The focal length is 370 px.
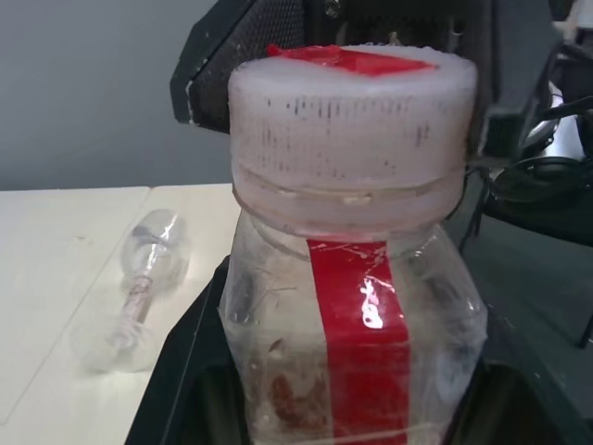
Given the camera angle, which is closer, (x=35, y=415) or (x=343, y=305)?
(x=343, y=305)

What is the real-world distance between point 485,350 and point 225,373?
43mm

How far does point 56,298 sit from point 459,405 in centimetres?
43.8

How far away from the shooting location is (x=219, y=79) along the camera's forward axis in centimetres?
6.3

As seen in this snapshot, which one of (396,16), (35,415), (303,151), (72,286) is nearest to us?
(303,151)

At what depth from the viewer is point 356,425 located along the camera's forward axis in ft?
0.20

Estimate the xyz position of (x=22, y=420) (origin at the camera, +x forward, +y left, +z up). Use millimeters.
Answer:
(283, 216, -155)

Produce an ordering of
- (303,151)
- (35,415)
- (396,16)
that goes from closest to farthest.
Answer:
(303,151) → (396,16) → (35,415)

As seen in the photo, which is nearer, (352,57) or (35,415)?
(352,57)

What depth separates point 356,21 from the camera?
10.3 centimetres

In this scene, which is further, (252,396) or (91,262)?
(91,262)

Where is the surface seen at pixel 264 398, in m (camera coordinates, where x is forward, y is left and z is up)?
(0.061, 0.005, -0.029)

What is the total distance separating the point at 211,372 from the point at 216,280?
1.9cm

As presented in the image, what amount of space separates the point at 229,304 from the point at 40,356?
36.2cm

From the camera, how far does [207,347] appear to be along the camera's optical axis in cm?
6.2

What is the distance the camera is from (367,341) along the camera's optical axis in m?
0.06

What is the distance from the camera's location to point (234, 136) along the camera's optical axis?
0.06m

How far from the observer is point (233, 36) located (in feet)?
0.22

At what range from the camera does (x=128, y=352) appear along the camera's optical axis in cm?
33.3

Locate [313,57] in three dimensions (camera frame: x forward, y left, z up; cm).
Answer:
(6.4, -0.3, 2.9)

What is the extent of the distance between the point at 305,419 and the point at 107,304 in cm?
38.4

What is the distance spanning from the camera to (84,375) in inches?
12.40

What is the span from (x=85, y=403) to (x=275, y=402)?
12.33 inches
